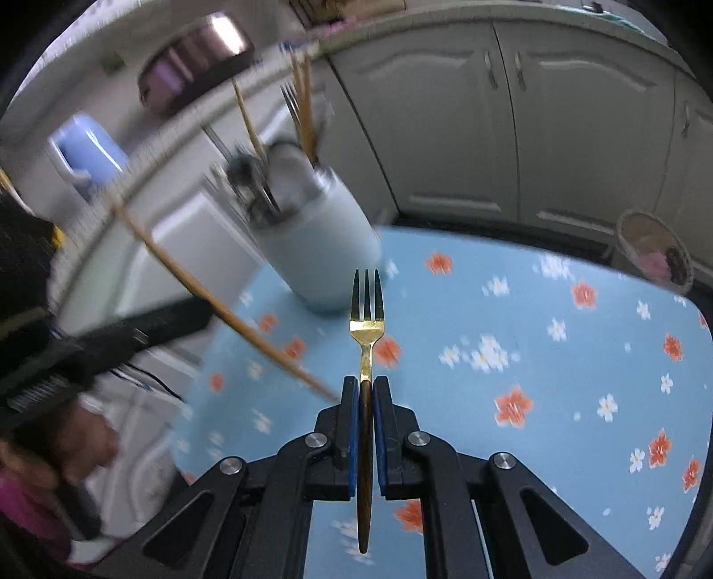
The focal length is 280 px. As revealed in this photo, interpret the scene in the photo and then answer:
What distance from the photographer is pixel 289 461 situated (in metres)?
0.068

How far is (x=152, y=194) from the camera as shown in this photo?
33.4 centimetres

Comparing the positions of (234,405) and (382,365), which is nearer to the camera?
(382,365)

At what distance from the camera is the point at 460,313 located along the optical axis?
230 millimetres

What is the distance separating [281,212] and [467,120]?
66.1 cm

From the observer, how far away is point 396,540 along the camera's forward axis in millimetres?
152

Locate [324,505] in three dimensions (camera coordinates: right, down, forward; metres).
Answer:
(-0.028, 0.156, 0.186)

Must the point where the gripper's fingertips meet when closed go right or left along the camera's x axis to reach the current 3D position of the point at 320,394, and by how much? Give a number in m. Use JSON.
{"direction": "left", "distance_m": 0.036}

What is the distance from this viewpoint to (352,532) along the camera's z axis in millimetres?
166

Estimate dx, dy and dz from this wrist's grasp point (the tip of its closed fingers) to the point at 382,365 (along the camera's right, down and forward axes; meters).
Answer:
(0.019, 0.006, 0.105)

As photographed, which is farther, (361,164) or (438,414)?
(361,164)

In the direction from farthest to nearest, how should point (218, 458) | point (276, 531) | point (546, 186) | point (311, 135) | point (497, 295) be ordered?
point (546, 186)
point (218, 458)
point (497, 295)
point (311, 135)
point (276, 531)

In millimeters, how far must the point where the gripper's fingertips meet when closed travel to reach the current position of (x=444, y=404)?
98

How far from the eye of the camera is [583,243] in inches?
25.89

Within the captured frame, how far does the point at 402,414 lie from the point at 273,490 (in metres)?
0.054

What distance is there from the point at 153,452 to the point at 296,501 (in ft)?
1.982

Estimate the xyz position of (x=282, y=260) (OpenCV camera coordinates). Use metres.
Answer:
(-0.064, -0.047, 0.222)

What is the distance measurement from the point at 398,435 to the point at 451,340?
153 mm

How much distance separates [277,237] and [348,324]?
0.367 feet

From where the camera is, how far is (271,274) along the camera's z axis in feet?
1.208

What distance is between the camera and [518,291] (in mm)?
216

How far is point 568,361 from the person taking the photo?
0.169m

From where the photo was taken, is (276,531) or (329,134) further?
(329,134)

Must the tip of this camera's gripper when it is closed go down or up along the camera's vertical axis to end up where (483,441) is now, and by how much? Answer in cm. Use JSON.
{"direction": "down", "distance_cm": 5.4}

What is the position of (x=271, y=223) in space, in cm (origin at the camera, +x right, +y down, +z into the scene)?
(-6.6, -7.0, 19.3)

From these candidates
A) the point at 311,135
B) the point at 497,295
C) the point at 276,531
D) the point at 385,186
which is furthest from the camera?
the point at 385,186

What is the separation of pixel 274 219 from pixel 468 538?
210 millimetres
